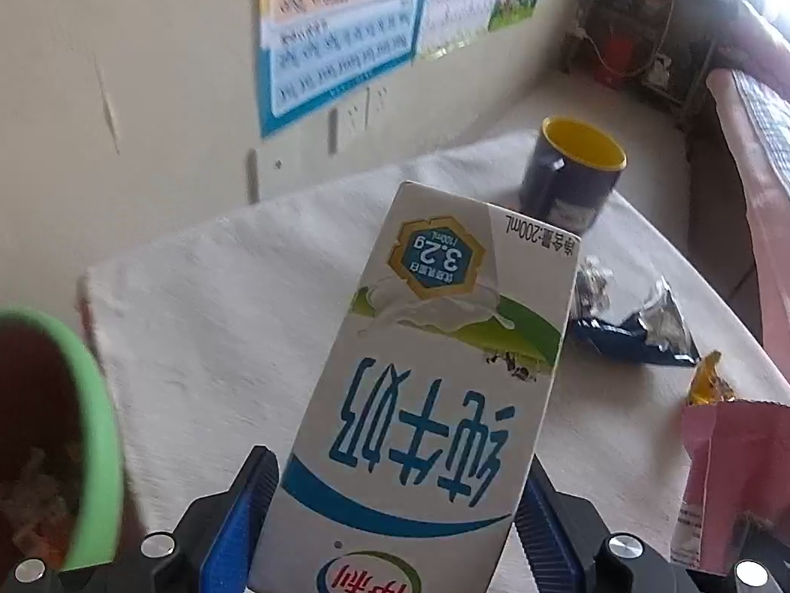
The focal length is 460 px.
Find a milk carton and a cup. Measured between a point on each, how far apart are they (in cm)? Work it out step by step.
Milk carton: at (398, 495), depth ≈ 9.4 cm
Cup: at (573, 173), depth ≈ 35.1 cm
Gap across the image ≈ 23.2 cm
Depth gap = 35.1 − 9.4 = 25.7 cm
Distance = √(gap across the image² + depth gap²) = √(23.2² + 25.7²) = 34.6 cm
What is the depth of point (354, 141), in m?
0.73
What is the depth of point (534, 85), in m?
1.59
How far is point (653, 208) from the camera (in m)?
1.26
